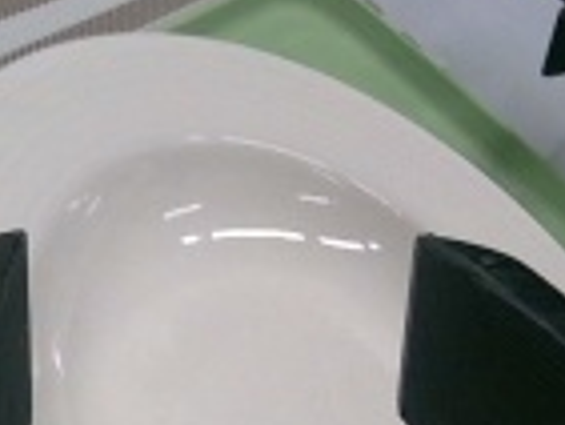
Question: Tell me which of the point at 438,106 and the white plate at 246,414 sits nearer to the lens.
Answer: white plate at 246,414

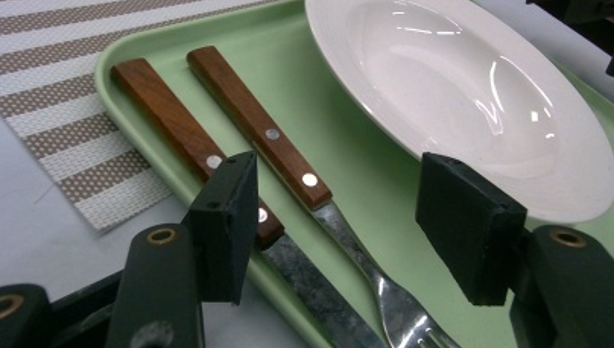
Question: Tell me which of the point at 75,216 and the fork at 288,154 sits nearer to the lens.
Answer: point at 75,216

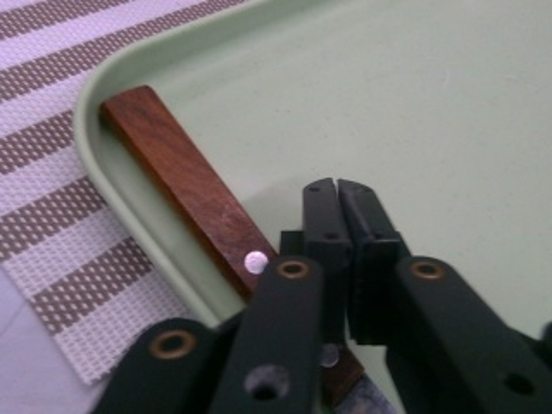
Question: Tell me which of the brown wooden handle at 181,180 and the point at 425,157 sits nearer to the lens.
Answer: brown wooden handle at 181,180

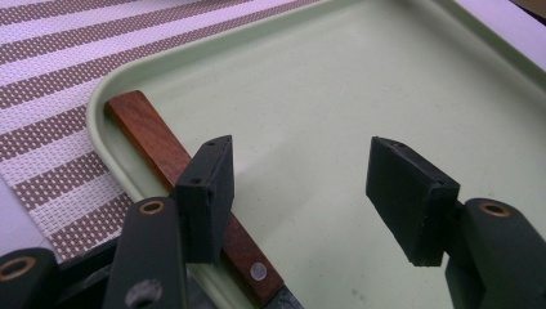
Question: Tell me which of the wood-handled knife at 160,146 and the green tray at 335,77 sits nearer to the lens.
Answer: wood-handled knife

